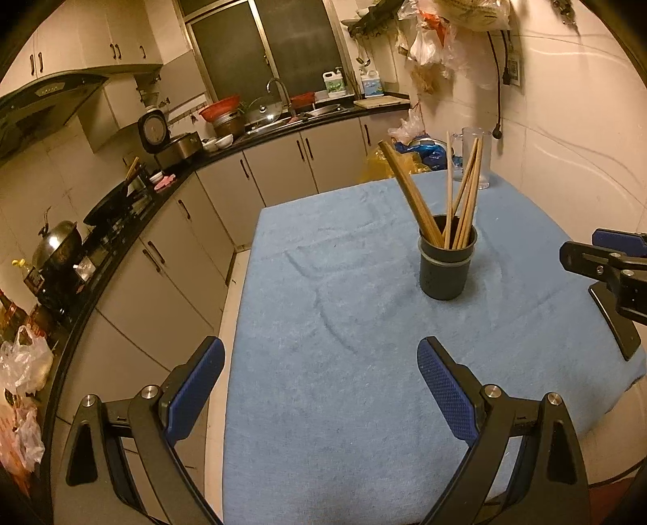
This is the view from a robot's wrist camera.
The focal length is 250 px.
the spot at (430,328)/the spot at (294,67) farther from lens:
The spot at (294,67)
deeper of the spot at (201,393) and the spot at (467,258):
The spot at (467,258)
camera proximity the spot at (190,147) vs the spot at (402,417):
The spot at (402,417)
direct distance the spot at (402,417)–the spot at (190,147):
65.9 in
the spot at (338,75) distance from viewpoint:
58.3 in
